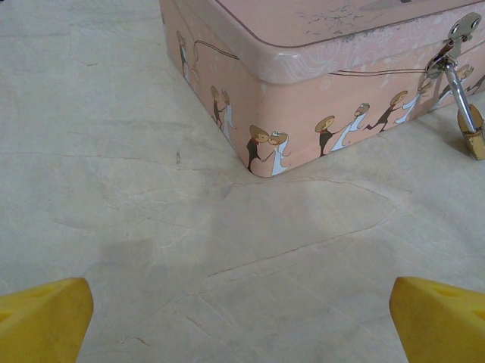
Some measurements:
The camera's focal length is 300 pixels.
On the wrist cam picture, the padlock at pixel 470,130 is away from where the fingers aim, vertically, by 2 cm up.
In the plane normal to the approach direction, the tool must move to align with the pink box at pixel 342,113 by 6 cm right and 3 cm up.
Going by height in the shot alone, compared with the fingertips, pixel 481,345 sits lower.
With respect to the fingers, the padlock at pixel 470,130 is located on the right.
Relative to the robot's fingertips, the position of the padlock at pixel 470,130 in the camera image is higher.
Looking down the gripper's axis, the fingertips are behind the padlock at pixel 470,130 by 11 cm.
